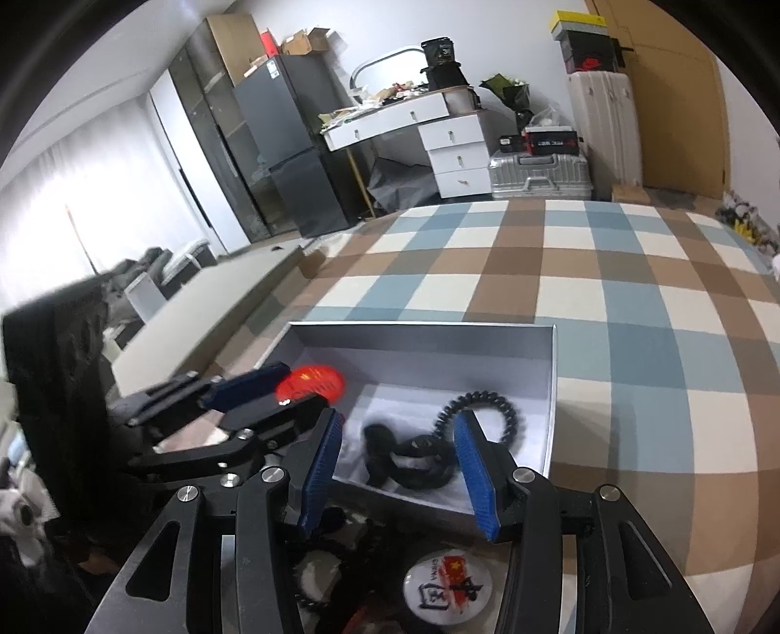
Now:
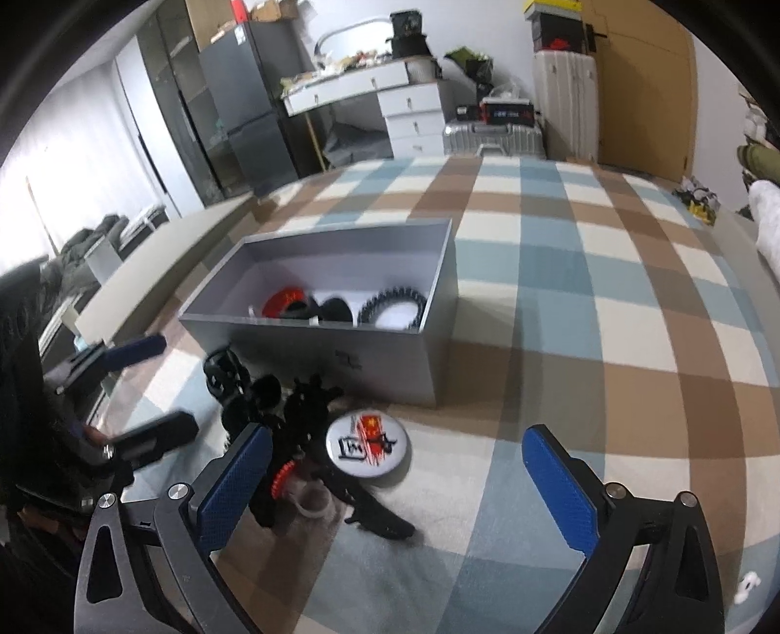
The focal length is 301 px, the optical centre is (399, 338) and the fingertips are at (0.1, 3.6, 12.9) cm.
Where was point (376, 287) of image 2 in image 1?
[457, 389]
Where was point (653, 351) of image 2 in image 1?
[740, 450]
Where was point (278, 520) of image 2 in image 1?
out of view
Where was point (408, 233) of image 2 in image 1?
[505, 335]
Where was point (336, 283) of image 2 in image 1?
[407, 379]
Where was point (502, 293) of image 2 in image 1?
[596, 395]
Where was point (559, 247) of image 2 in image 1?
[647, 323]
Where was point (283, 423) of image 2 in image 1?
[353, 552]
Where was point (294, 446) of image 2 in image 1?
[367, 591]
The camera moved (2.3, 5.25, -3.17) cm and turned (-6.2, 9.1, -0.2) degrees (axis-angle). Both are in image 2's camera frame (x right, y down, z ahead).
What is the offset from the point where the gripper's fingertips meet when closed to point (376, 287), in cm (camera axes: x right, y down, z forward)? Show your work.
In image 1: (457, 389)
Lens distortion: small
Corrected for the turn = (457, 389) rotated by (6.2, -9.1, 0.2) degrees = (408, 355)
Disparity in y = 355 - 287 = 68 px
Pixels from centre = 355 - 338 = 17 px
Depth = (focal length * move down - pixels from centre * move ahead) / disparity = (301 * 5.25 - 17 * (-3.17)) / 68 = (1580.25 - (-53.89)) / 68 = 1634.14 / 68 = 24.0 cm
Right of the camera = (x - centre x) * depth / focal length = (376 - 399) * 24.0 / 301 = -1.8 cm
Down from the camera = (y - centre y) * depth / focal length = (287 - 338) * 24.0 / 301 = -4.1 cm
Offset = (right, down, depth) - fingertips = (-1.8, -4.1, 24.0) - (0.1, 3.6, 12.9) = (-1.9, -7.7, 11.1) cm
Between the fingers? no
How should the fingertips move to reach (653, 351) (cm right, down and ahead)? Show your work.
In image 1: (740, 450)
Lens distortion: too large to triangulate
Depth: about 15.5 cm
Right of the camera: about 17.8 cm
Down from the camera: about 0.9 cm
Offset = (right, down, depth) - fingertips = (17.8, 0.9, 15.5) - (0.1, 3.6, 12.9) = (17.7, -2.7, 2.6) cm
Between the fingers? no
